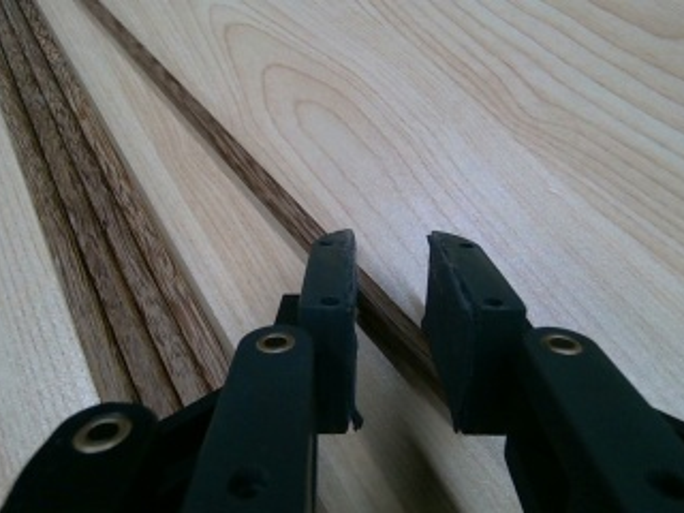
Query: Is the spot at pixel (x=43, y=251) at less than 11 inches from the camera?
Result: yes
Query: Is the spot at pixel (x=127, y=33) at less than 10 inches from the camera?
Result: yes
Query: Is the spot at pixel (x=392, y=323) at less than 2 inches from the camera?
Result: no
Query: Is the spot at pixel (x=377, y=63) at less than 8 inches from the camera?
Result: yes
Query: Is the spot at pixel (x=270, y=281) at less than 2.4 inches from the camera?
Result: no
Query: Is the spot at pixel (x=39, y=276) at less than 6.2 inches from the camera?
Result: yes
